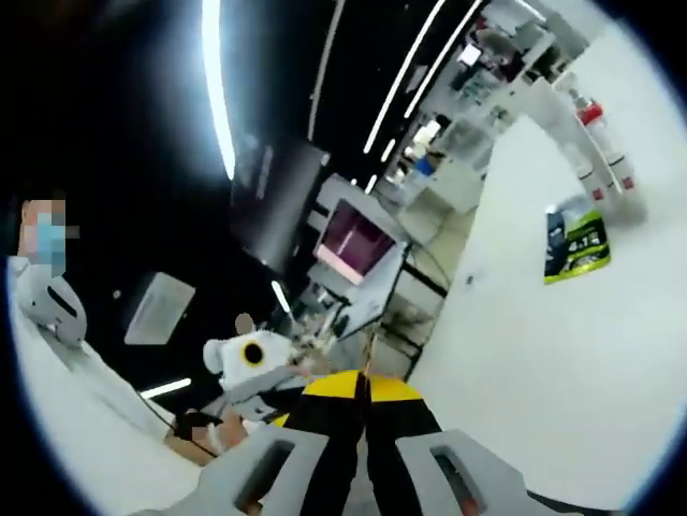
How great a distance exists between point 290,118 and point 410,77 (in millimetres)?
3385

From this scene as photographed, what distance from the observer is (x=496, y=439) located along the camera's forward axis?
0.163 meters

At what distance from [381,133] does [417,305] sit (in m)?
4.506

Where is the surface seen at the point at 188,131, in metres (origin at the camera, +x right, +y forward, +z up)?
(-1.546, 1.348, 1.250)

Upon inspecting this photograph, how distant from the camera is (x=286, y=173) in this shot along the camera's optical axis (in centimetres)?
60.5

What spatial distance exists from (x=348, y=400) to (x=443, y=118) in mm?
5613

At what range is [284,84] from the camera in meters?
1.941

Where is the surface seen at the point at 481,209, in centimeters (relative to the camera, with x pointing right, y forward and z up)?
(38.4, 61.7, 18.6)

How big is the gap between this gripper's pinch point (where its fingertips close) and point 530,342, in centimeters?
22.4

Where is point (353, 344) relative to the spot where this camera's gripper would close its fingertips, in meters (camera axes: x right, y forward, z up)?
(-0.043, 1.535, -0.519)

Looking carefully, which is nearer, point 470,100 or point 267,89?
point 267,89

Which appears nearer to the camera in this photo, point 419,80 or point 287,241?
point 287,241

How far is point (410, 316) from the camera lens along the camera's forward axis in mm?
2167

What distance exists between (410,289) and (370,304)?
1.493 metres

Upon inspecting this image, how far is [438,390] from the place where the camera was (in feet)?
1.069

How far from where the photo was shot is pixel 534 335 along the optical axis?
213 millimetres

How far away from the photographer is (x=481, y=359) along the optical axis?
283 millimetres

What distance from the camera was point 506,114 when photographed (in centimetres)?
148.1

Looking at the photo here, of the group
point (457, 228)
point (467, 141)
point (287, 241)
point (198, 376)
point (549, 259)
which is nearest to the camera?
point (549, 259)

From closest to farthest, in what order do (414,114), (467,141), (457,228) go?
(467,141), (457,228), (414,114)

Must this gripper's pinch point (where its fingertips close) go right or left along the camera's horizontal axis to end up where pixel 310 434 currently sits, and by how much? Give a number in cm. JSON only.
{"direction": "left", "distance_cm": 2.6}

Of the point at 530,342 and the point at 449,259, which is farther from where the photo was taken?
the point at 449,259

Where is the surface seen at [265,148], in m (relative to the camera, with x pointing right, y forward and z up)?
(-0.277, 0.574, 0.360)

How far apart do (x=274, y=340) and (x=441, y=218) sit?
363.6 cm

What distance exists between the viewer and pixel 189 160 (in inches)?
62.60

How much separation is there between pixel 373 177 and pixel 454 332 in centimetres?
526.5

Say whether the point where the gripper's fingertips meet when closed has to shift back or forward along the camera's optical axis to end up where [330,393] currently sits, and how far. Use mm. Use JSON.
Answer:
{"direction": "back", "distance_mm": 46}
